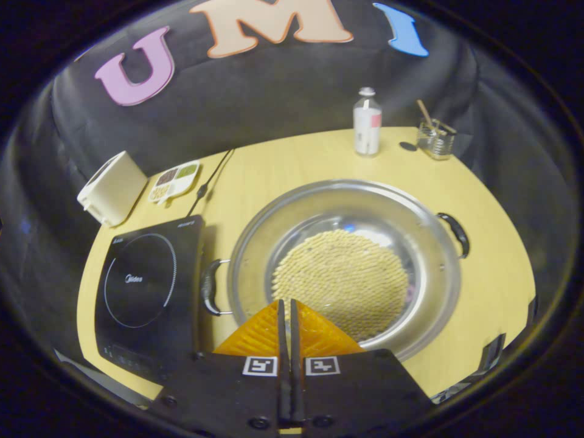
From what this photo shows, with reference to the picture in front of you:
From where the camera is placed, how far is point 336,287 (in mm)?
250

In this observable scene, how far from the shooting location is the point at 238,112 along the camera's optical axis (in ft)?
1.474

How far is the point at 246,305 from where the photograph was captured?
206 millimetres

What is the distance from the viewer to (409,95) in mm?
420

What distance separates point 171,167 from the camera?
549 millimetres

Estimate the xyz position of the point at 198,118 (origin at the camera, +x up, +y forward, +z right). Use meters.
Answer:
(0.326, 0.437, -0.261)

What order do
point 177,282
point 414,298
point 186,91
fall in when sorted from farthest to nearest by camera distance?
point 186,91 > point 177,282 > point 414,298

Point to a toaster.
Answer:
(110, 188)

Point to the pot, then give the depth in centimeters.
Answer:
(345, 268), 26.5 centimeters

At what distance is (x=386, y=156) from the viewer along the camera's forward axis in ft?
1.410

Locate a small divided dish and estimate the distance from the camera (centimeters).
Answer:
(173, 180), 47.0 centimeters

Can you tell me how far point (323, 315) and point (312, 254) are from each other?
0.105m

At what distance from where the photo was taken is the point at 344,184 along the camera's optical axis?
0.885 ft

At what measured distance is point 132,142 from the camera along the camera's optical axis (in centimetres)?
42.1

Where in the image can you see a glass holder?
(435, 139)

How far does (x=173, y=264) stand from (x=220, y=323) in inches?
4.80

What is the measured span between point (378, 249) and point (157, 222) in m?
0.473

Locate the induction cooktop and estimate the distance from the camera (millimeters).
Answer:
(147, 286), 224 millimeters

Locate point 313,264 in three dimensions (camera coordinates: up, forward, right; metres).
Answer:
(-0.077, 0.280, 0.032)

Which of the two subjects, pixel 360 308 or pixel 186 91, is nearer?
pixel 360 308

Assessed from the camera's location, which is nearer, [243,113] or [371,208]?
[371,208]

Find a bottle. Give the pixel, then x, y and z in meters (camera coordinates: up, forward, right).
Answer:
[367, 129], at (0.223, 0.365, 0.167)

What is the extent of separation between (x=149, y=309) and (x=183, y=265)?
0.099 meters
